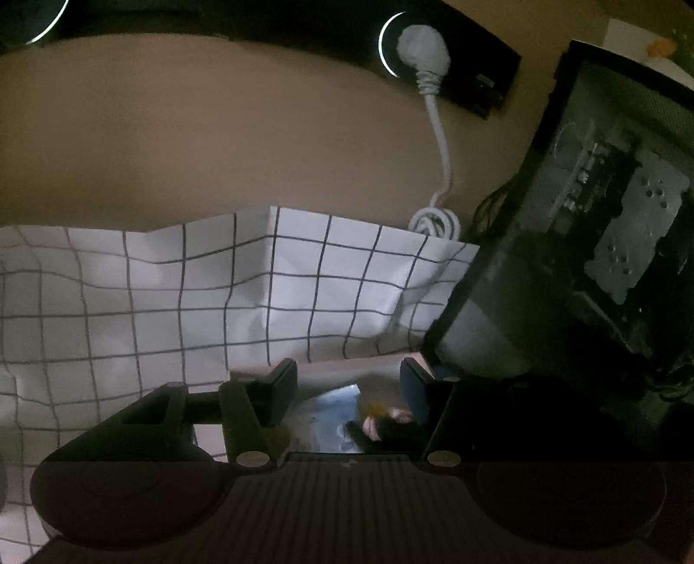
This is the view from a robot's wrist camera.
Question: camera to the black grid at pixel column 182, row 295 distance pls
1: 259mm
2: 51mm
3: 88mm
4: 151mm
Answer: 1

Question: Who's closer to the camera, the point at column 500, row 37 or the point at column 404, row 44?
1: the point at column 500, row 37
2: the point at column 404, row 44
Answer: 2

Question: Distance of the black power strip at pixel column 456, row 60 from the lens?
1: 636mm
2: 226mm
3: 319mm
4: 450mm
Answer: 2

Question: Check whether the distance from the camera to the open computer case at pixel column 585, row 226 is below 500mm.
1: No
2: Yes
Answer: 2

Question: Quick check: how far is the black power strip at pixel column 456, row 60 from the point at column 145, row 192?
1: 1274mm
2: 286mm
3: 604mm
4: 2687mm
Answer: 2

Question: Need depth of the point at column 374, row 116 from the camera.
1: 256mm
2: 181mm
Answer: 1

Question: Has the point at column 145, row 192 got more than 400mm of space between it and the camera?
1: Yes
2: No
Answer: 2

